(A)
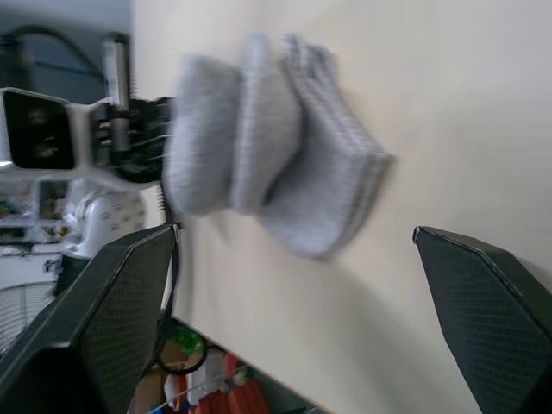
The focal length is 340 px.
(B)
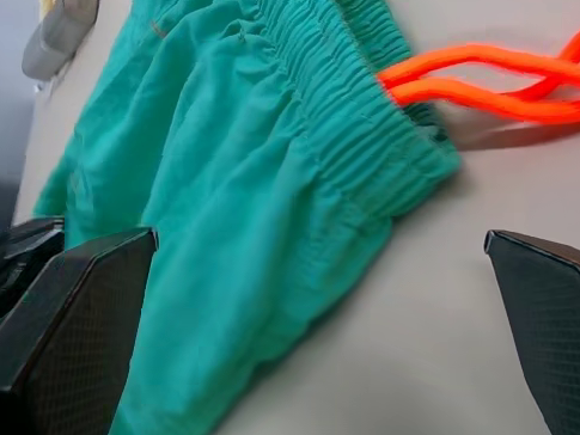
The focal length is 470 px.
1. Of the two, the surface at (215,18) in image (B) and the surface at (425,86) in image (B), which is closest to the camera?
surface at (425,86) in image (B)
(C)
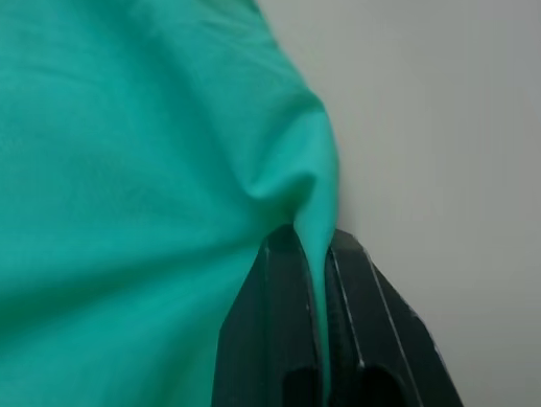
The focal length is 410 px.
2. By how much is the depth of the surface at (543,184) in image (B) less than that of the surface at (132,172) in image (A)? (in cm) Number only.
11.5
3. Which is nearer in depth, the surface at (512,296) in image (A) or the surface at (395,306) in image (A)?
surface at (512,296) in image (A)
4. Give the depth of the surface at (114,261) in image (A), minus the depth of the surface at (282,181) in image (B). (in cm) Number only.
-6.3
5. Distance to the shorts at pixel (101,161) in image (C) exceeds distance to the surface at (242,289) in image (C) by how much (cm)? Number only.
2.7
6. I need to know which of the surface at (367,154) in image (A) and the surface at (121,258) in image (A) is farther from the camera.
surface at (367,154) in image (A)
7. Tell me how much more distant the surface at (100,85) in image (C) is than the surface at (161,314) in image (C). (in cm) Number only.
2.4
